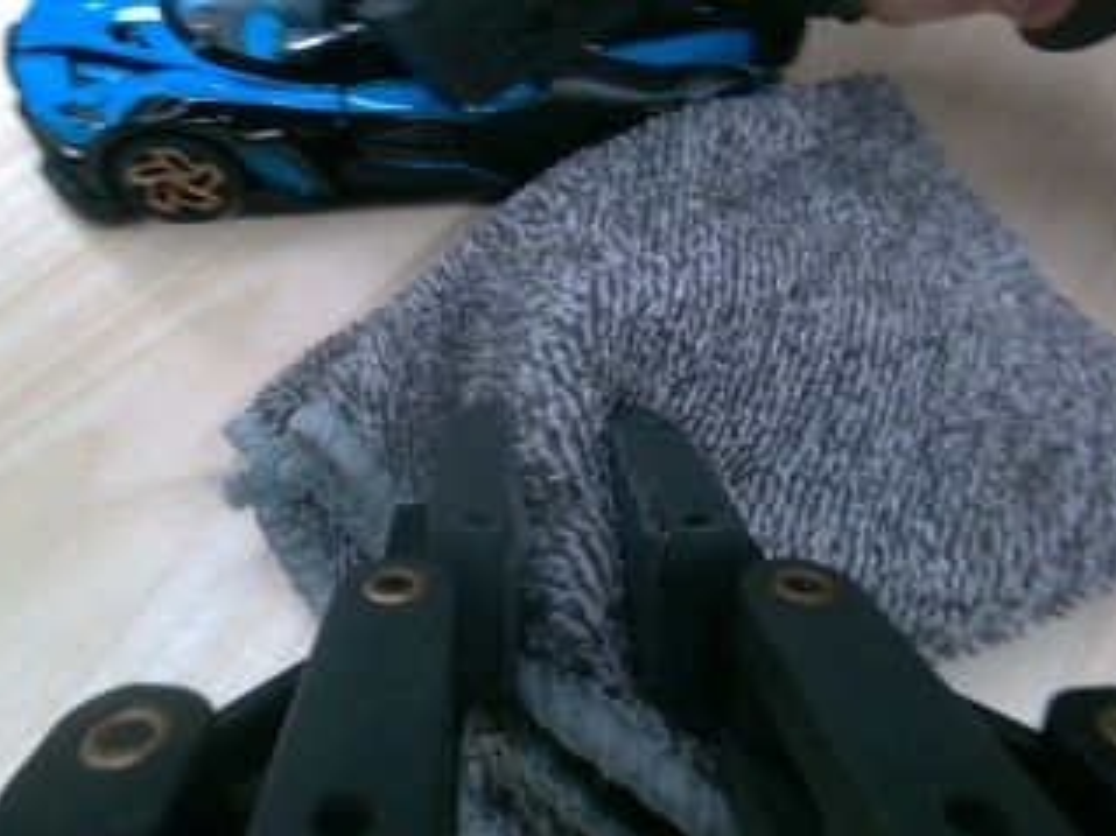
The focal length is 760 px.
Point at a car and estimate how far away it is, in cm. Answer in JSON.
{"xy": [211, 110], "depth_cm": 13.0}
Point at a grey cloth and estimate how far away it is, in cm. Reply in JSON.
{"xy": [753, 274], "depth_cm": 10.8}
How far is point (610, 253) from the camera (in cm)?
10.5
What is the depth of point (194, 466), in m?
0.130
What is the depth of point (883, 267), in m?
0.112
